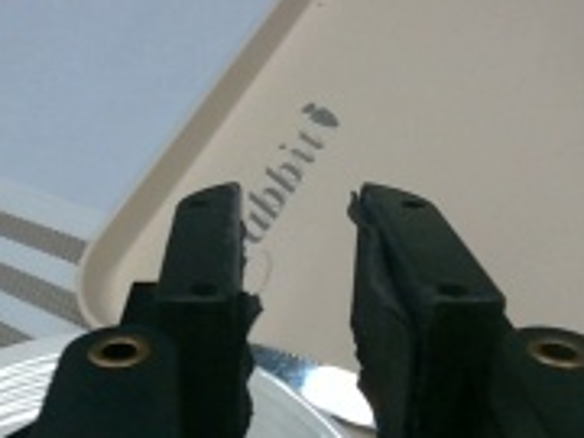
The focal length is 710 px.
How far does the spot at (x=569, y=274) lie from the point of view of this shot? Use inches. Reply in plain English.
The camera is separated from the spot at (x=569, y=274) by 8.7 in.
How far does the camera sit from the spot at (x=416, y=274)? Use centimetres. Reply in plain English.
The spot at (x=416, y=274) has a depth from the camera of 8.6 cm.
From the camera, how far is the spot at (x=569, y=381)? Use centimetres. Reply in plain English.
The camera is separated from the spot at (x=569, y=381) by 7.2 cm.
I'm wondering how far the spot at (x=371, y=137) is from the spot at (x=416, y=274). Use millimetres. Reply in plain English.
Measured in 3D, the distance from the spot at (x=416, y=274) to the spot at (x=371, y=137) is 198 mm.
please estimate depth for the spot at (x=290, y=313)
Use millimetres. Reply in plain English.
From the viewpoint of this photo, the spot at (x=290, y=313) is 234 mm away.
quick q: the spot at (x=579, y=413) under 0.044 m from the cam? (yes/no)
No
